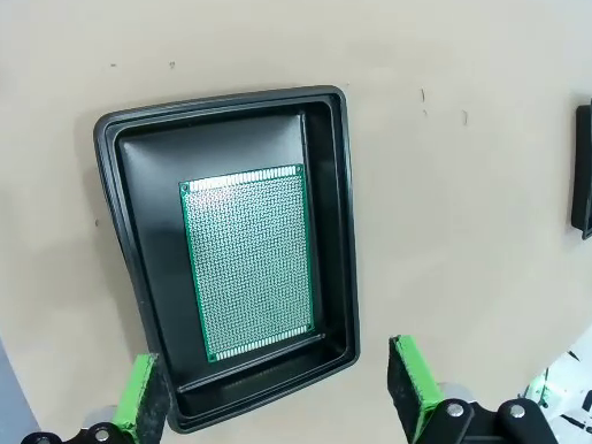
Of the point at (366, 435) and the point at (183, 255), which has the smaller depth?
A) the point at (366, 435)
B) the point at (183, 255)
B
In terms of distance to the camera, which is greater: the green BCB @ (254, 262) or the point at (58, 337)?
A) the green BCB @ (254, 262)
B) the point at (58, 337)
A
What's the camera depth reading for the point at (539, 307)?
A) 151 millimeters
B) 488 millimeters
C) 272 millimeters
B
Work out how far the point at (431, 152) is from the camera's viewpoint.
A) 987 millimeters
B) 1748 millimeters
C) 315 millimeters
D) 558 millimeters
C
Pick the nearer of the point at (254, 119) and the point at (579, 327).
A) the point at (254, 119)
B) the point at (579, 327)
A
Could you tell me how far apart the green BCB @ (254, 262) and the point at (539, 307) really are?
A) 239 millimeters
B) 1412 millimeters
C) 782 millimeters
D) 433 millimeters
D
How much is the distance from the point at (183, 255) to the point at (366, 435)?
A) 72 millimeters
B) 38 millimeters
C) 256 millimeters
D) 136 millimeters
C
